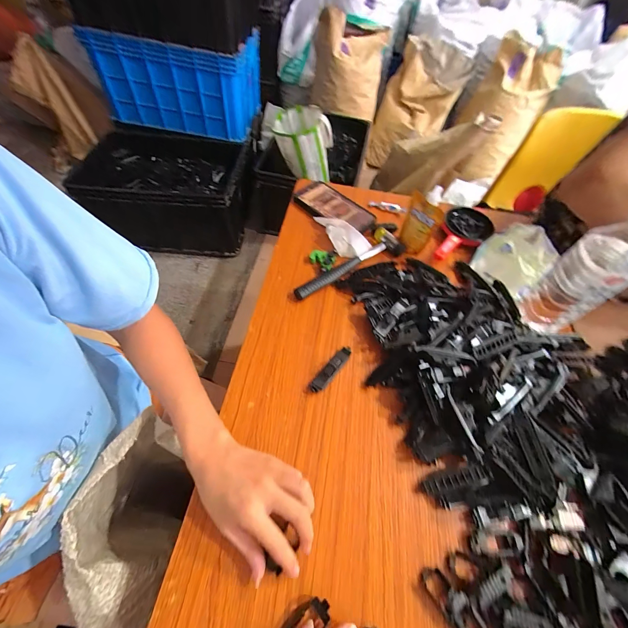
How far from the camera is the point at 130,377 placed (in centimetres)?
46.8

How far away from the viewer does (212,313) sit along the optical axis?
4.034ft

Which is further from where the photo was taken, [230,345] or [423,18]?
[423,18]

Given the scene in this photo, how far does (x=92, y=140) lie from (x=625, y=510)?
221.1cm

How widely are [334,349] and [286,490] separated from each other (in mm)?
190

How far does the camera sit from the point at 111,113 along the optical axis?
1.367 meters

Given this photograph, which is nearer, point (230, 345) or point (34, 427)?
point (34, 427)

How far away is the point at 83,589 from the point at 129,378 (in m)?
0.254

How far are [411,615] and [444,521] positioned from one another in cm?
8.7

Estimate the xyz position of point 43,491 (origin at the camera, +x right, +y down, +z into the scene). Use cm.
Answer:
(-24.1, 15.9, 25.7)

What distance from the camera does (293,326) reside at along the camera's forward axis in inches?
16.99

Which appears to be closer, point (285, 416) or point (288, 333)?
point (285, 416)

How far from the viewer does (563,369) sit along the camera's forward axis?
386 millimetres

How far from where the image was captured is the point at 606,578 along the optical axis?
0.951 feet

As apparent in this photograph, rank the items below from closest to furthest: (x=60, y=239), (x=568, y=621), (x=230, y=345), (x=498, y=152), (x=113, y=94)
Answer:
(x=60, y=239) < (x=568, y=621) < (x=230, y=345) < (x=113, y=94) < (x=498, y=152)

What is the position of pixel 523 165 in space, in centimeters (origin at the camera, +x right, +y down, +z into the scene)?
(58.7, -41.6, 80.8)

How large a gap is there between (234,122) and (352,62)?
0.666 m

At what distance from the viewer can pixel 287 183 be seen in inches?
47.41

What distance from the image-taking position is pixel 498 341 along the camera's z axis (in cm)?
36.9

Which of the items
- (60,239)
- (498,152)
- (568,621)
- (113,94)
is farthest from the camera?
(498,152)

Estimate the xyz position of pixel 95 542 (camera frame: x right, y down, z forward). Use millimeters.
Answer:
(-264, 276, 348)

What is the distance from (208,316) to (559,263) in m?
1.143

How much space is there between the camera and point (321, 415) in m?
0.361
